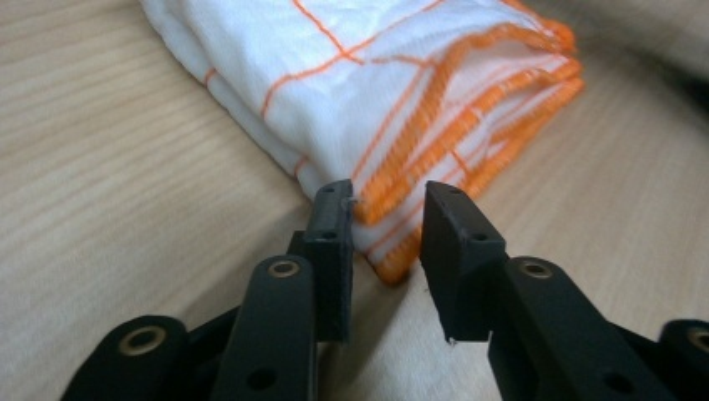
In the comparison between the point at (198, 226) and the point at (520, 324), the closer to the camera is the point at (520, 324).
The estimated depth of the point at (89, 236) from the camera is 9.2 cm.
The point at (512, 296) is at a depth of 6.3 cm.
